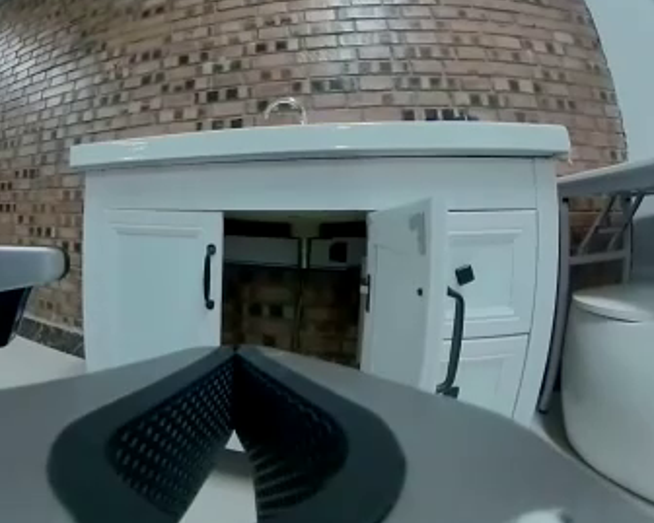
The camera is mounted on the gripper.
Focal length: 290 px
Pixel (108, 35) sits 89 cm from the camera.
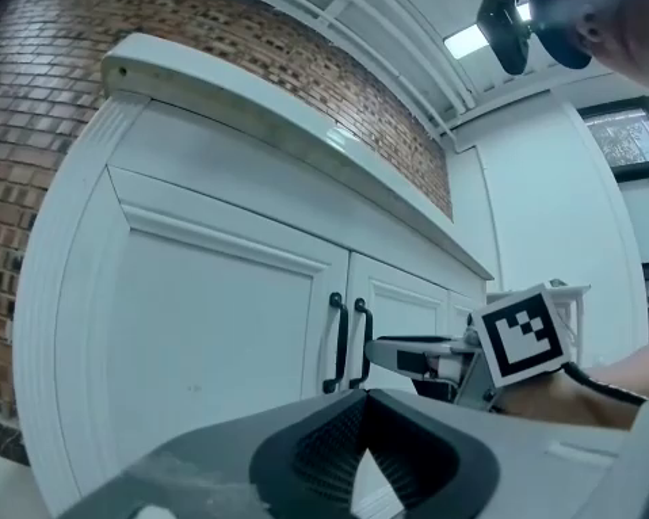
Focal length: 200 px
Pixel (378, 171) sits 28 cm from the camera.
